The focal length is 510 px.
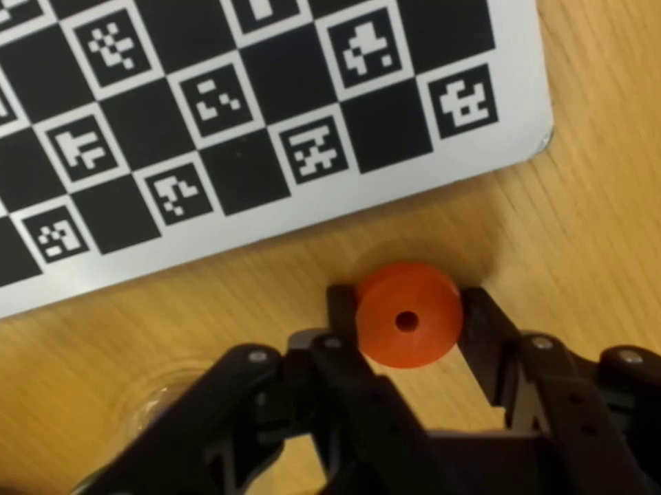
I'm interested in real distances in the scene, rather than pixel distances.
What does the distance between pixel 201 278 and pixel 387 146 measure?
75 mm

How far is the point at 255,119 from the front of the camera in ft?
0.434

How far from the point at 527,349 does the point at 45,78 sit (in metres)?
0.140

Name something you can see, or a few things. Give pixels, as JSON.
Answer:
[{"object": "orange ring", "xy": [407, 299]}]

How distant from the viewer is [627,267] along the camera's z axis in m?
0.170

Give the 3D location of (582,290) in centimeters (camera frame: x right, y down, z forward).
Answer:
(8.5, 1.5, 17.3)

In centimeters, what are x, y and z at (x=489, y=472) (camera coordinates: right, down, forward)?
(2.7, 3.8, 8.7)

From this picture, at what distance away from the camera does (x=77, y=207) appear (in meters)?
0.143

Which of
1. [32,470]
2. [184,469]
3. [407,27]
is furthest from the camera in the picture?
[32,470]

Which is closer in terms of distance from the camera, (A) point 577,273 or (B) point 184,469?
(B) point 184,469

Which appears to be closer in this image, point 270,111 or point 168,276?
point 270,111

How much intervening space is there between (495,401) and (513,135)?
0.072 meters

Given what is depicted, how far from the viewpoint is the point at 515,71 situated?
0.415 feet

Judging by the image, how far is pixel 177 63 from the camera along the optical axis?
0.417 feet

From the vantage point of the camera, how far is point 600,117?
152mm

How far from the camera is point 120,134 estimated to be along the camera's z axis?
13.4cm

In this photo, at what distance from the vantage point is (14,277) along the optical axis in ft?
0.497
